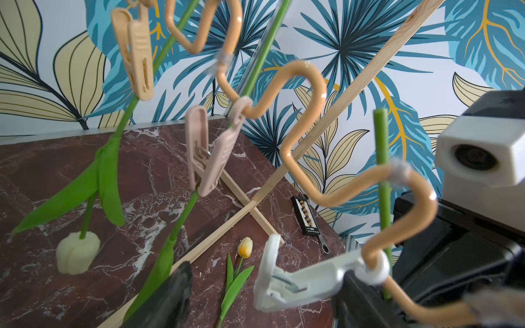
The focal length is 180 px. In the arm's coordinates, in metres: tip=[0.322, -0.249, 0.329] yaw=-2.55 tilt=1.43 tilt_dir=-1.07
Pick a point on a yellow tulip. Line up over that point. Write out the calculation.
Yellow tulip: at (245, 247)
Spot straight below the gripper: (262, 267)
Offset right in the image ≈ 0.131 m (measured in the arm's xy plane; from this camera angle, the point appears left of the landing spot)
Offset up in the image ≈ 0.193 m
Image right, in the arm's axes = (cos(yaw), sin(yaw)) = (cos(-2.55), sin(-2.55)) = (-0.830, -0.558)
Image up, in the arm's axes = (-sin(yaw), cos(yaw)) = (0.558, -0.830)
Move = offset right × image right + offset up × image up = 0.131 × (-0.830, -0.558) + 0.193 × (0.558, -0.830) = (-0.001, -0.233) m
Target = tip + move = (0.322, -0.249) + (-0.001, -0.233) = (0.321, -0.482) m
Length of the move = √((-0.001)² + (-0.233)²) = 0.233 m
Already lined up (within 0.02 m)? 0.233 ≥ 0.02, so no
